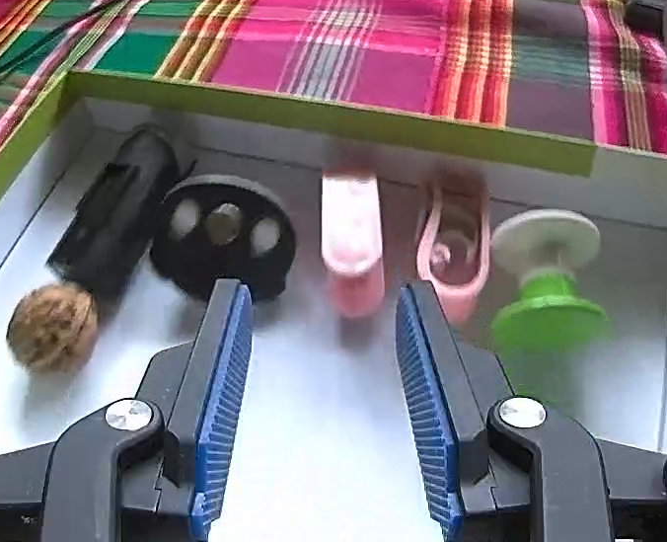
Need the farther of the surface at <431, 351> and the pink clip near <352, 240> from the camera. pink clip near <352, 240>
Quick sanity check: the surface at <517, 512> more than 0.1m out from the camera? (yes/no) No
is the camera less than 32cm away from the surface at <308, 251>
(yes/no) Yes
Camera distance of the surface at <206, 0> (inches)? 11.4
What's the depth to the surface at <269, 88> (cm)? 24.9
